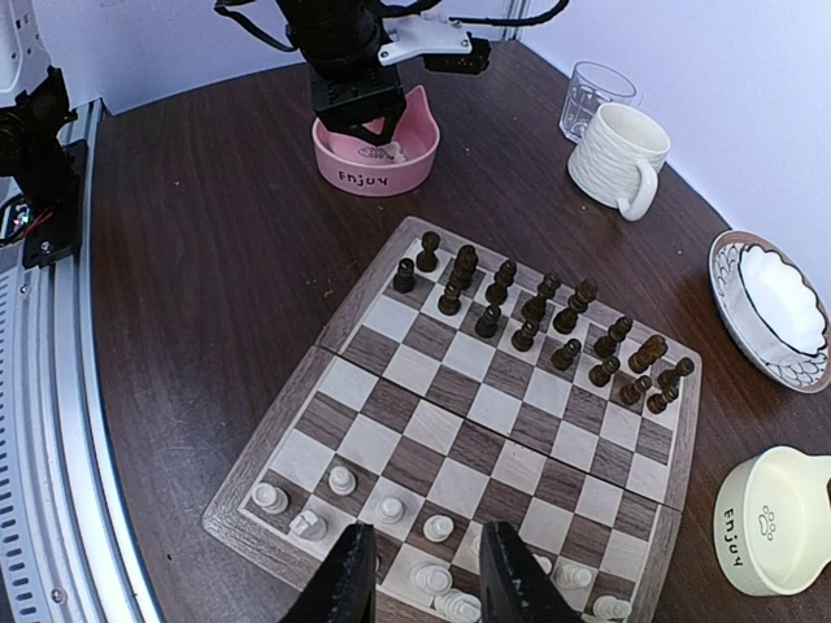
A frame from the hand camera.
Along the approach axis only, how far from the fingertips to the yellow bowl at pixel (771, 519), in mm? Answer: approx. 109 millimetres
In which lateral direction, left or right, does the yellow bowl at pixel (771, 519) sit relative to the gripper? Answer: right
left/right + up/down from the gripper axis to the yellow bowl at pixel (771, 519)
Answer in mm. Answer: right: 300 millimetres, down: 187 millimetres
